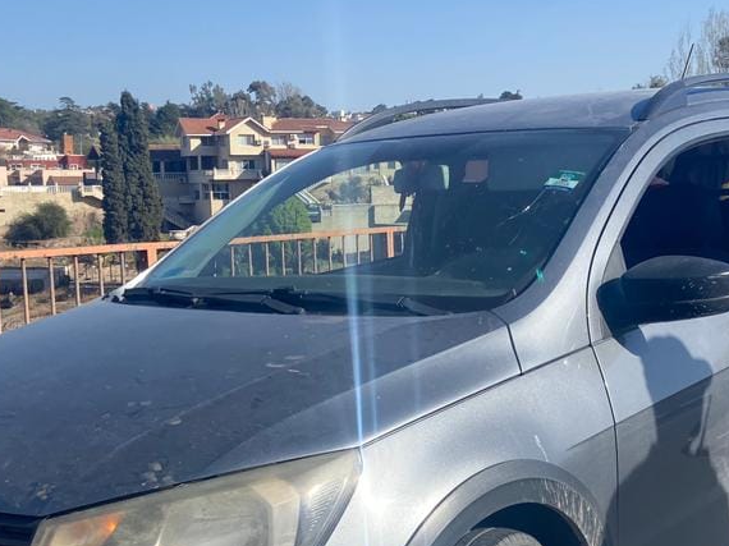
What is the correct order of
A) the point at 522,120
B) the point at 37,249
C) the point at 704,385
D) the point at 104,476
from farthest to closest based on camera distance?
1. the point at 37,249
2. the point at 522,120
3. the point at 704,385
4. the point at 104,476

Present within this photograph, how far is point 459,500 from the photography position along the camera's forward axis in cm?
282

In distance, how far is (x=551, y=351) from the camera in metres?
3.27

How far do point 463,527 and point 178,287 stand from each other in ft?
5.56

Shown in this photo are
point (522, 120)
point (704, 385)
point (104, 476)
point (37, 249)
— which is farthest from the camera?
point (37, 249)

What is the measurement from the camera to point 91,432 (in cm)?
287

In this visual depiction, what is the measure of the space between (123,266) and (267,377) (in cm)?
485

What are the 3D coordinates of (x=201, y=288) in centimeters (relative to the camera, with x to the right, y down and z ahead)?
(-53, 5, 414)

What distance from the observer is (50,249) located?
698cm

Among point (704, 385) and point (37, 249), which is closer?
point (704, 385)

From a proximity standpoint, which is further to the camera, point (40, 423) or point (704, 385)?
point (704, 385)

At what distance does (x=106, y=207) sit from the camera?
21.3 meters

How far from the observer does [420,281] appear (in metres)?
3.71

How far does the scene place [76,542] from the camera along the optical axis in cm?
261

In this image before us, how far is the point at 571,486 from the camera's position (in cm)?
312

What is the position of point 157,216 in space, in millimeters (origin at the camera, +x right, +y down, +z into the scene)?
(-2854, -764, 17831)

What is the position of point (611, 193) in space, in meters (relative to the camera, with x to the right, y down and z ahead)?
(0.73, -0.23, 3.69)

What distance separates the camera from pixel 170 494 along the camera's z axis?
8.62 feet

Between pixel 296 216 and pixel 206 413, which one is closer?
pixel 206 413

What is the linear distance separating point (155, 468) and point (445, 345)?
0.81 meters

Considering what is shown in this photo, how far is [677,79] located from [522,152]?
0.73m

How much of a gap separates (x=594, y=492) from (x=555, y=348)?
39 cm

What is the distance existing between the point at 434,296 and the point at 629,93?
4.32 feet
